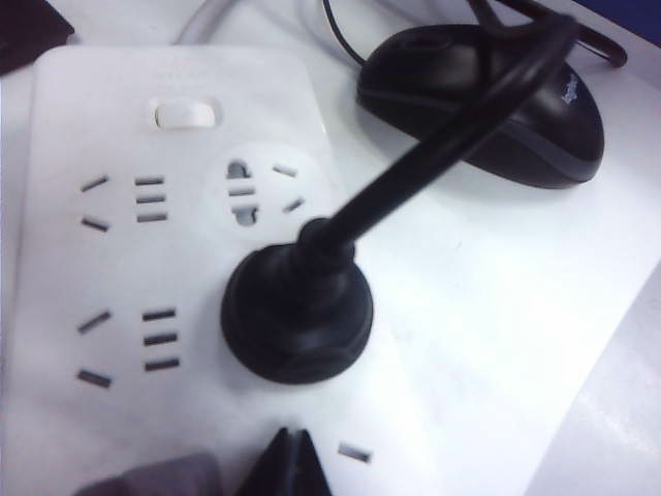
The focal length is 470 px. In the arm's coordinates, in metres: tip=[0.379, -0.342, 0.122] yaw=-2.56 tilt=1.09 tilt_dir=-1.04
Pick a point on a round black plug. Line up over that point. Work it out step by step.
Round black plug: at (296, 311)
Where the gripper would land: (292, 442)
Error right in the picture ≈ -0.002 m
Error up in the picture ≈ 0.021 m
Picture right, in the arm's axes = (cos(yaw), sin(yaw)) = (cos(-2.56), sin(-2.56)) = (-0.836, -0.549)
Picture up, in the arm's axes = (-sin(yaw), cos(yaw)) = (0.549, -0.836)
Move = error right × picture right + error up × picture up = -0.002 × (-0.836, -0.549) + 0.021 × (0.549, -0.836) = (0.013, -0.016) m
Goal = tip + move = (0.379, -0.342) + (0.013, -0.016) = (0.392, -0.358) m
Distance to move = √(0.013² + (-0.016)²) = 0.021 m
Lined up to begin with (within 0.02 m)? 0.021 ≥ 0.02, so no
